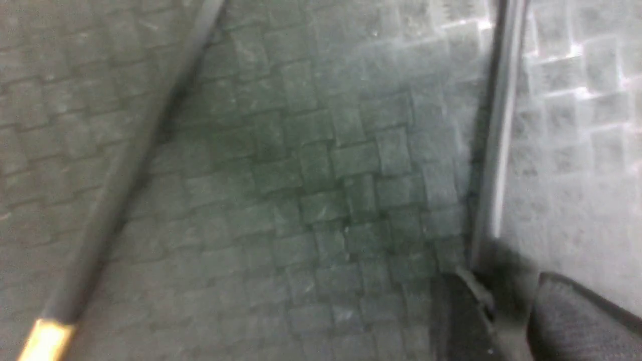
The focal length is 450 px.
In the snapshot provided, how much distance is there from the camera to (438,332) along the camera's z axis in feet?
0.294

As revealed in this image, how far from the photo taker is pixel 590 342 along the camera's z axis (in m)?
0.087

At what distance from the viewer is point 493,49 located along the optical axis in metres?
0.111

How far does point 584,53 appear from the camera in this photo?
4.33 inches

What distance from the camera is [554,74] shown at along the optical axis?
4.38 inches

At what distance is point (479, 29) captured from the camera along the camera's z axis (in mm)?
111

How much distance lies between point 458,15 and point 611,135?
1.90 inches

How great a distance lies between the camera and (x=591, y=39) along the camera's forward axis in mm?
109

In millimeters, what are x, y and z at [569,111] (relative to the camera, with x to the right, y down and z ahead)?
(59, -19, 113)

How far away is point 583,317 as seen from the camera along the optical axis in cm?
9.0

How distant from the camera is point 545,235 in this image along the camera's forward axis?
0.390 ft

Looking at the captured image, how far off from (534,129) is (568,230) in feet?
0.093

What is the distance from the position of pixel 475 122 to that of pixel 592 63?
3.0 cm

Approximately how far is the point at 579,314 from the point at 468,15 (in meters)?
0.072

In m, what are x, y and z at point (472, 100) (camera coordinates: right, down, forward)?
(0.036, -0.022, 0.114)

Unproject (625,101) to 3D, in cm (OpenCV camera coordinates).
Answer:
(7.2, -2.1, 11.1)

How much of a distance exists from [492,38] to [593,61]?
0.025 m
